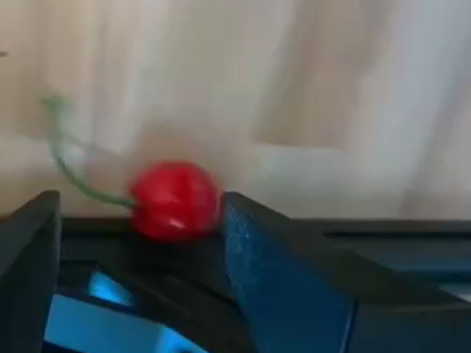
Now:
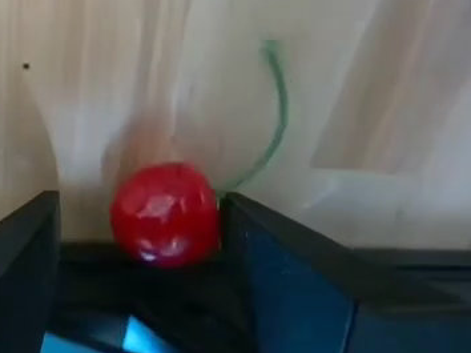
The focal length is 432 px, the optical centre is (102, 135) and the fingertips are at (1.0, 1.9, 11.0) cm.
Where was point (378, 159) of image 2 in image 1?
[309, 136]
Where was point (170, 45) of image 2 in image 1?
[125, 36]
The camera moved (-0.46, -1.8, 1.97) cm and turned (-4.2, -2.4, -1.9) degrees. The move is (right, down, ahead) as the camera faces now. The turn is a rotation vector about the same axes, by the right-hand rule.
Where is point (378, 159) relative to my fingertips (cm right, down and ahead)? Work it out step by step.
Match in image 1: (309, 136)
Lens distortion: small
With the camera's turn undone = (309, 136) rotated by (4.2, 2.4, 1.9) degrees = (333, 111)
Parallax in y = 111 - 159 = -48 px
Pixels from centre = 111 - 135 = -24 px
Depth = (focal length × move down - pixels from centre × move ahead) / parallax = (432 × (-1.8) - (-24) × 1.97) / (-48) = (-777.6 - (-47.28)) / (-48) = -730.32 / (-48) = 15.2 cm
Right of the camera = (x - centre x) × depth / focal length = (378 - 102) × 15.2 / 432 = 9.7 cm
Down from the camera = (y - centre y) × depth / focal length = (159 - 135) × 15.2 / 432 = 0.8 cm
Offset = (right, down, depth) - fingertips = (9.7, 0.8, 15.2) - (1.0, 1.9, 11.0) = (8.7, -1.1, 4.2) cm
Between the fingers? no
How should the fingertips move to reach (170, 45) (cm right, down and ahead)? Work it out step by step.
Match in image 1: (125, 36)
Lens distortion: small
With the camera's turn undone = (125, 36) rotated by (4.2, 2.4, 1.9) degrees = (148, 3)
Parallax in y = 3 - 45 = -42 px
Pixels from centre = 3 - 135 = -132 px
Depth = (focal length × move down - pixels from centre × move ahead) / parallax = (432 × (-1.8) - (-132) × 1.97) / (-42) = (-777.6 - (-260.04)) / (-42) = -517.56 / (-42) = 12.3 cm
Right of the camera = (x - centre x) × depth / focal length = (170 - 102) × 12.3 / 432 = 1.9 cm
Down from the camera = (y - centre y) × depth / focal length = (45 - 135) × 12.3 / 432 = -2.6 cm
Offset = (right, down, depth) - fingertips = (1.9, -2.6, 12.3) - (1.0, 1.9, 11.0) = (0.9, -4.5, 1.3) cm
Between the fingers? no
